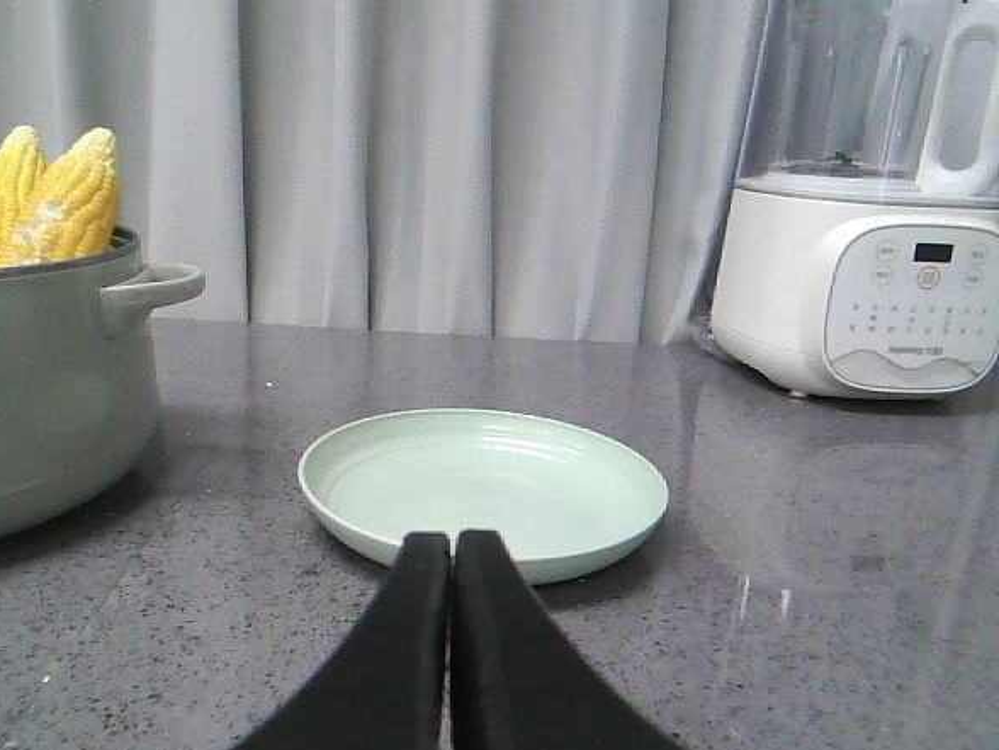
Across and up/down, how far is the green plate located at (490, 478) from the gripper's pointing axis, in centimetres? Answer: 2.2 right and 16.1 down
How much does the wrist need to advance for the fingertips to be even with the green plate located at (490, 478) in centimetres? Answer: 34.1
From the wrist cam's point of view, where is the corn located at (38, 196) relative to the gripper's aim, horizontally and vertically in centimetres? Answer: 21.8 left and 0.2 up
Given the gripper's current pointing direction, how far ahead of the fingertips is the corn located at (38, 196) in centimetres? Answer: 35.2
